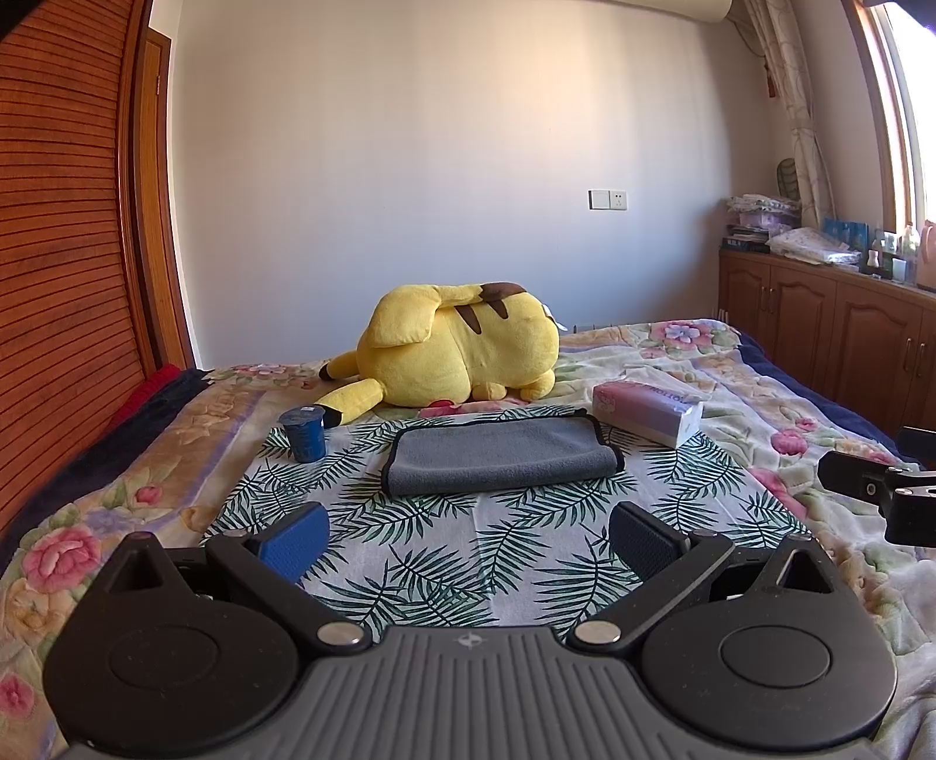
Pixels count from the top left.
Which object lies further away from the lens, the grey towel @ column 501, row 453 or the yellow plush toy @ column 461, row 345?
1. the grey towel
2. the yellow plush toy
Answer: 2.
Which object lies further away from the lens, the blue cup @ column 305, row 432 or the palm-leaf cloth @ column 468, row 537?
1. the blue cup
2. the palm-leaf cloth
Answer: 1.
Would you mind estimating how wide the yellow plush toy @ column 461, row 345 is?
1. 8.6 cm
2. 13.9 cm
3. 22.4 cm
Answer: 3.
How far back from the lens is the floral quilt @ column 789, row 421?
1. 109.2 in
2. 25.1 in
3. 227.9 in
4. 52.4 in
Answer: 2.
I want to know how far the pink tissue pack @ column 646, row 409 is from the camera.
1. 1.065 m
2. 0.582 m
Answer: 2.
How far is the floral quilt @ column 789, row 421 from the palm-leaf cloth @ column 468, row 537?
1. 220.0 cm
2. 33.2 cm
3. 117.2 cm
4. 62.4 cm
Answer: 4.
